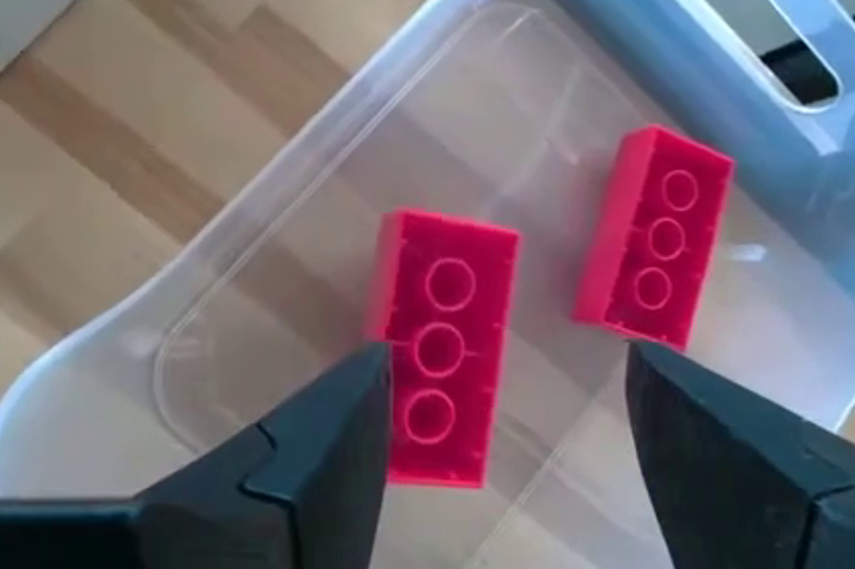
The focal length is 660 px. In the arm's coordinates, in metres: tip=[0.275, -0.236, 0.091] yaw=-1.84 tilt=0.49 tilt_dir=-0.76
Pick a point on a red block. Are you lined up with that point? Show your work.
Red block: pixel (444, 270)
Where the gripper would land: (443, 345)
Offset right in the image: about 0.000 m
Offset up in the image: about 0.018 m
Image right, in the arm's axes = (cos(yaw), sin(yaw)) = (cos(-1.84), sin(-1.84)) = (-0.266, -0.964)
Image up, in the arm's axes = (-sin(yaw), cos(yaw)) = (0.964, -0.266)
Move = offset right * image right + offset up * image up = 0.000 * (-0.266, -0.964) + 0.018 * (0.964, -0.266) = (0.017, -0.005) m
Goal = tip + move = (0.275, -0.236) + (0.017, -0.005) = (0.292, -0.241) m
Distance to move = sqrt(0.017^2 + (-0.005)^2) = 0.018 m
Lined up (within 0.02 m)? 0.018 < 0.02, so yes
